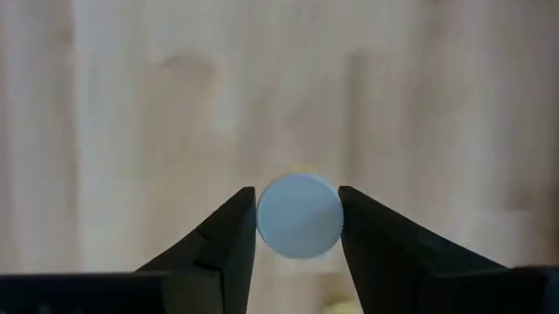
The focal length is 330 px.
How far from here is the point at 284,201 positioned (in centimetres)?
9.7

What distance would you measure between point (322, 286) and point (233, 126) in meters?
0.13

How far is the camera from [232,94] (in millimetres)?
213

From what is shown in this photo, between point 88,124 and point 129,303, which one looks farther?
point 88,124

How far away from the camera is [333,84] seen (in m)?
0.22

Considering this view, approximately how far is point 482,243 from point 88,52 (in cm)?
30.0

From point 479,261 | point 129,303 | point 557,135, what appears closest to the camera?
point 129,303

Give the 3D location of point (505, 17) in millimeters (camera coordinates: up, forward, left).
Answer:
(95, 218, -153)

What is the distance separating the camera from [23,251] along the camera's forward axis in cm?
21.7

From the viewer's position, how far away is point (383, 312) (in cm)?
7.6

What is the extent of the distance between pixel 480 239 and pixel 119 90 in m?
0.27

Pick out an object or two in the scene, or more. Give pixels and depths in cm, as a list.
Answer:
- white cap [299, 216]: 9.7 cm

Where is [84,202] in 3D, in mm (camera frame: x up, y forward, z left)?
(-31, 216, 131)

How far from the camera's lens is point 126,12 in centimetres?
20.3

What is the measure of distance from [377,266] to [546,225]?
0.766ft

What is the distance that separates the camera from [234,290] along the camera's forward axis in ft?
0.23

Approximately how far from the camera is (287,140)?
0.22 m

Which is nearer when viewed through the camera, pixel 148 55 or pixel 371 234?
pixel 371 234
